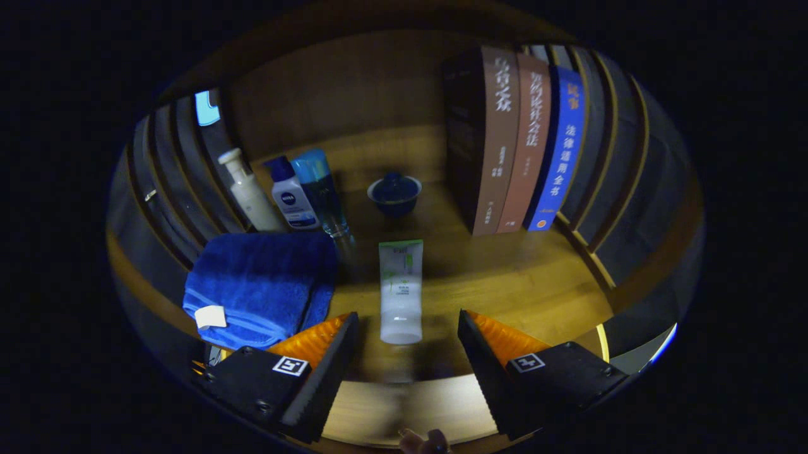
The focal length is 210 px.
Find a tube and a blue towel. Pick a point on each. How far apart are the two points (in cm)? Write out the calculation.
Tube: pixel (399, 297), depth ≈ 19.0 cm
Blue towel: pixel (262, 275), depth ≈ 17.5 cm
Difference across the image ≈ 14.7 cm
Depth difference = 19.0 − 17.5 = 1.5 cm
Straight-line distance = √(difference across the image² + depth difference²) = √(14.7² + 1.5²) = 14.8 cm
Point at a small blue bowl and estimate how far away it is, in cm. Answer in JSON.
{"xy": [394, 191], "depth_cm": 28.9}
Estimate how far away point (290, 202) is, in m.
0.273
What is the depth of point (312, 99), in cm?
24.3
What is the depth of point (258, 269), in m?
0.179
